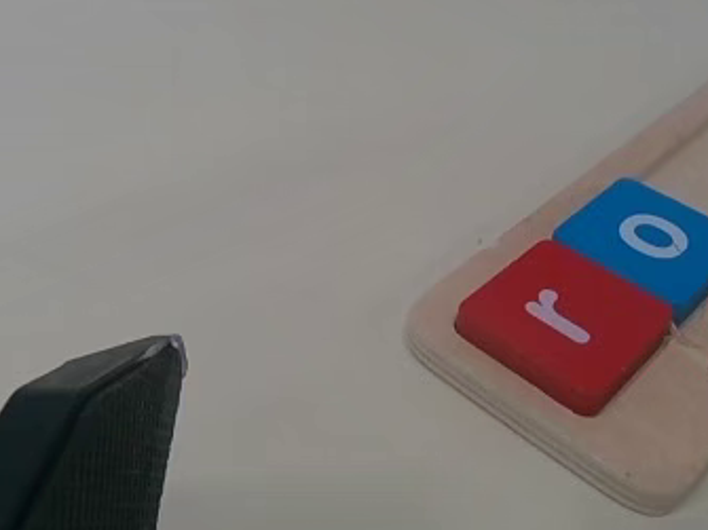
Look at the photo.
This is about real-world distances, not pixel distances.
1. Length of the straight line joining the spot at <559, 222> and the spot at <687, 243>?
Best guess: 2.9 cm.
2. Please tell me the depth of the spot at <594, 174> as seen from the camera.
Maybe 20.5 cm.
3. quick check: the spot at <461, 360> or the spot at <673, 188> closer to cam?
the spot at <461, 360>
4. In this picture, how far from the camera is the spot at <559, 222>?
Depth: 19.0 cm.
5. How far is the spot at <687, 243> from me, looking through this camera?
About 17.6 cm.
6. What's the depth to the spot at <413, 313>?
About 17.1 cm.
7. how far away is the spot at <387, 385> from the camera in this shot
About 16.3 cm from the camera.
